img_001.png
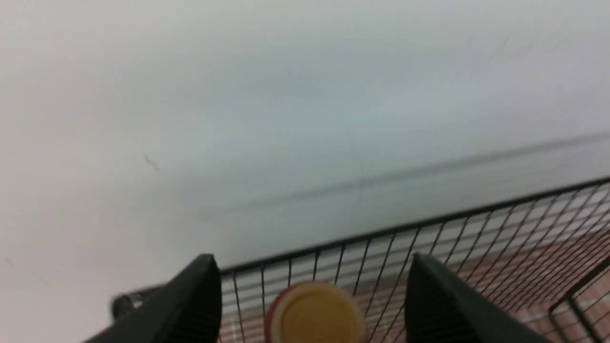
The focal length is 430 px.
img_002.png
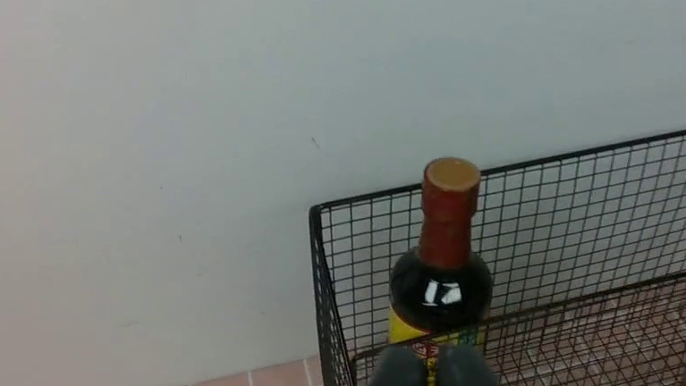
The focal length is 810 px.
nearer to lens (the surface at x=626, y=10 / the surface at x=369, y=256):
the surface at x=626, y=10
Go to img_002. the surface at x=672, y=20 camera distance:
52.9 cm
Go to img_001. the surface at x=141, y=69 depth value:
25.8 cm
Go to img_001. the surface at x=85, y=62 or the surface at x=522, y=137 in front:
the surface at x=85, y=62
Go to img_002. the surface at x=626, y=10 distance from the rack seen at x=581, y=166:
13.0 cm
